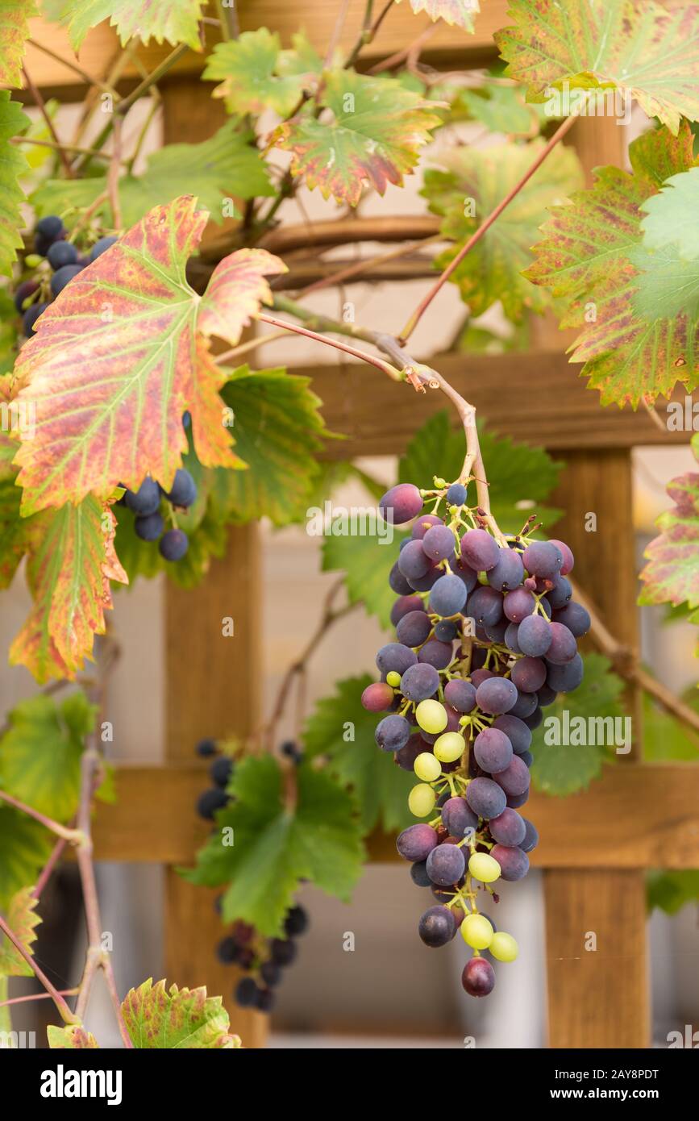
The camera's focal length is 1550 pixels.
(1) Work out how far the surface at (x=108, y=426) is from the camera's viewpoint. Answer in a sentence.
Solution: Relative to the camera, the surface at (x=108, y=426) sits at a depth of 58.4 cm.
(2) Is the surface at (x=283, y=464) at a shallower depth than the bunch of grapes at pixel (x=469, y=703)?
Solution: No
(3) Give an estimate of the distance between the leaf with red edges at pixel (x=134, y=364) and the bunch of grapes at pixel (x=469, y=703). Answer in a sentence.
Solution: The leaf with red edges at pixel (x=134, y=364) and the bunch of grapes at pixel (x=469, y=703) sit about 18.2 cm from each other.
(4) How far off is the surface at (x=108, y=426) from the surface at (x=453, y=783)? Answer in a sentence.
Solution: The estimated distance from the surface at (x=108, y=426) to the surface at (x=453, y=783) is 18.7 cm.
